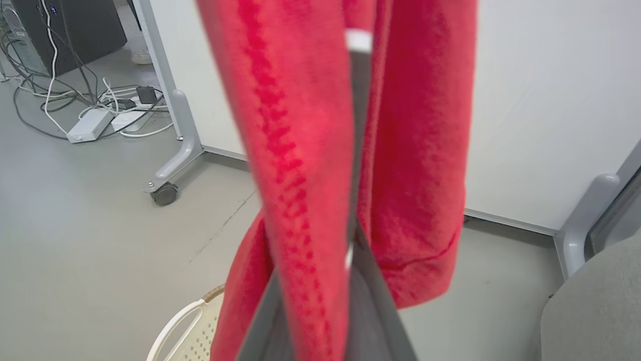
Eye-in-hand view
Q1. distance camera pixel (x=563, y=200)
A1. About 23 inches

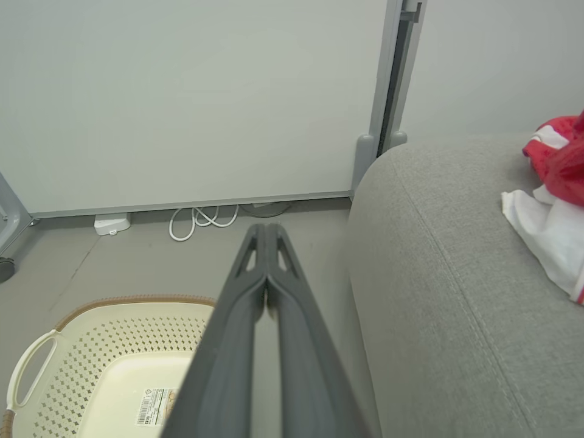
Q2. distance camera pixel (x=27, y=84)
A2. About 22 inches

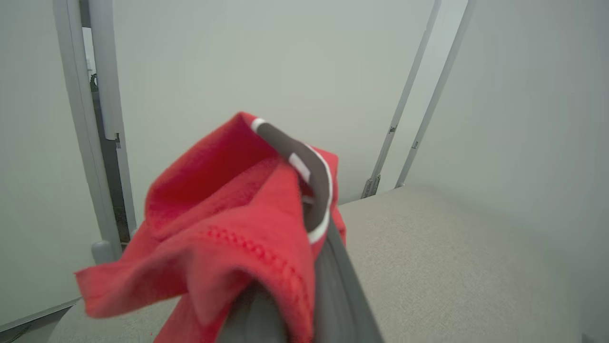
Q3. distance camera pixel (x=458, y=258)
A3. About 20 inches

